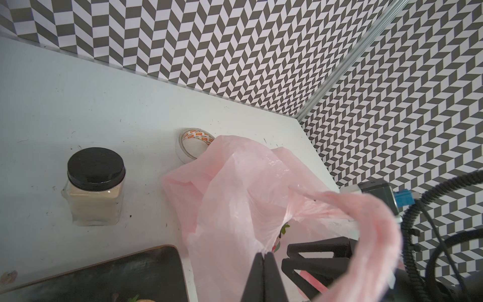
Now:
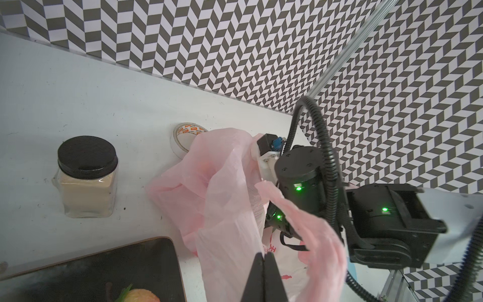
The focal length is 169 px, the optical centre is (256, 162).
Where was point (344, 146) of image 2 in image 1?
[348, 151]
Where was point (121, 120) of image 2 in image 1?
[127, 126]
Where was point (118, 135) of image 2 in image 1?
[125, 141]
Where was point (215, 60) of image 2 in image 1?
[220, 64]
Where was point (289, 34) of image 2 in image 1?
[294, 38]
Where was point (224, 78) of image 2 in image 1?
[229, 81]
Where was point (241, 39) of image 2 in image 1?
[246, 44]
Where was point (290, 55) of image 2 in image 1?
[296, 59]
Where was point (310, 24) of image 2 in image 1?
[316, 28]
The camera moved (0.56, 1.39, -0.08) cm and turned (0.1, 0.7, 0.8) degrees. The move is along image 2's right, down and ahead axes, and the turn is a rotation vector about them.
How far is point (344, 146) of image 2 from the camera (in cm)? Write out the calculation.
Same point in image 1: (348, 151)
Lens distortion: small
Without the rotation = (348, 151) rotated by (-0.1, -0.7, -0.8) degrees = (345, 150)
Shift in y = 150 - 146 = 4 px, too small to triangulate
Estimated depth ~ 72.3 cm
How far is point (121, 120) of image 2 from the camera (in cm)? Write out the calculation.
Same point in image 1: (127, 126)
Lens distortion: small
Without the rotation = (127, 126) rotated by (-0.1, -0.7, -0.8) degrees = (123, 128)
Shift in y = 128 - 120 = 8 px, too small to triangulate
Estimated depth ~ 32.4 cm
